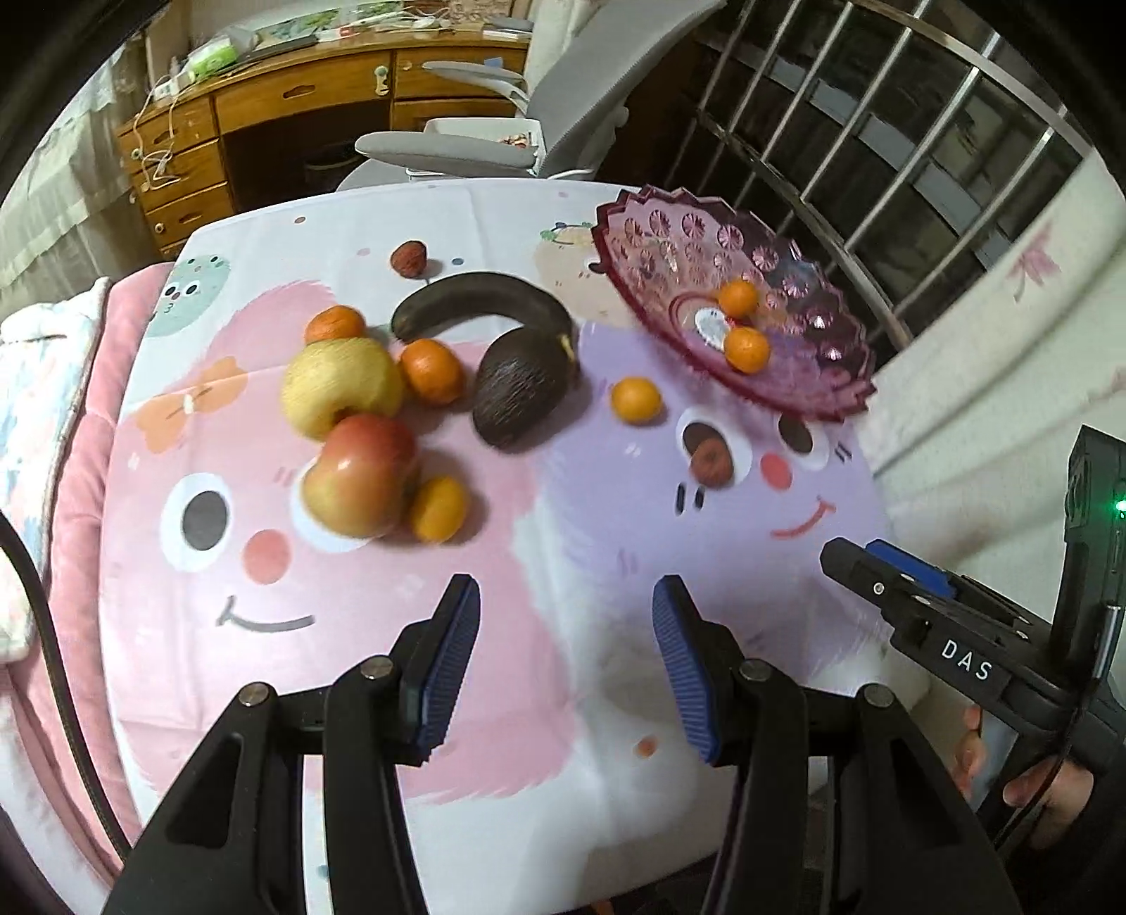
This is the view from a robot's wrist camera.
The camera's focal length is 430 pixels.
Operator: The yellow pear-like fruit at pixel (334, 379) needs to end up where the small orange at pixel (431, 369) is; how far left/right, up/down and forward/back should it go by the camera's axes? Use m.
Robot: 0.042 to the right, 0.013 up, 0.042 forward
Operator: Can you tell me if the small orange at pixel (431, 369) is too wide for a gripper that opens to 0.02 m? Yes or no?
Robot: Yes.
